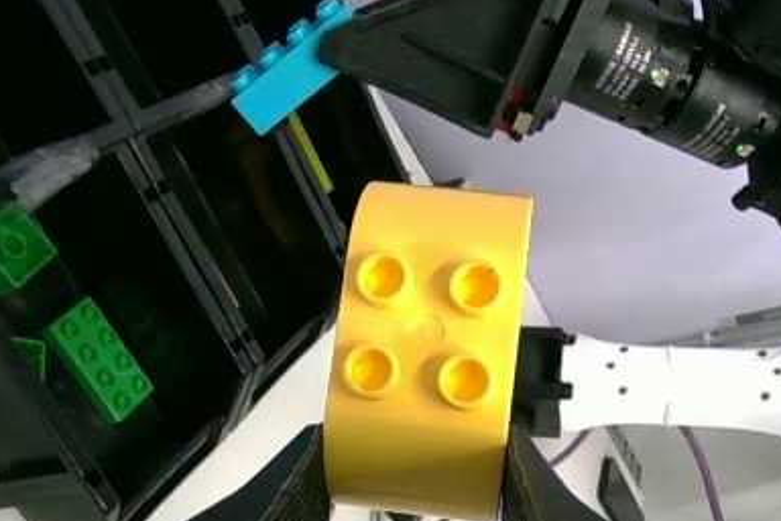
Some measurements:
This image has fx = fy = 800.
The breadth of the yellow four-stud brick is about 3.0cm.
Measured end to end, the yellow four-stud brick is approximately 5.7cm.
